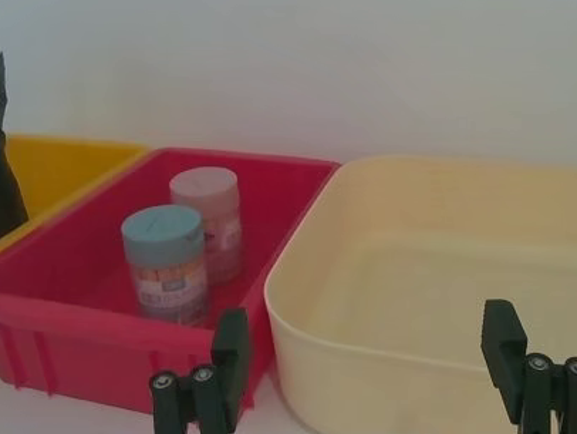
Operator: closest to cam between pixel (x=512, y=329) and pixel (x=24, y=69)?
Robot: Pixel (x=512, y=329).
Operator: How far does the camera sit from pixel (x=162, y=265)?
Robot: Roughly 35 centimetres.
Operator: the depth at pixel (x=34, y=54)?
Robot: Roughly 60 centimetres.
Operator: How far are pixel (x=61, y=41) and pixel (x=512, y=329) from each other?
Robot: Roughly 57 centimetres.
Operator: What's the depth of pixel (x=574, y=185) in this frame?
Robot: Roughly 43 centimetres.
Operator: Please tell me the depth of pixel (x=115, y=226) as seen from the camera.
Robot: Roughly 46 centimetres.
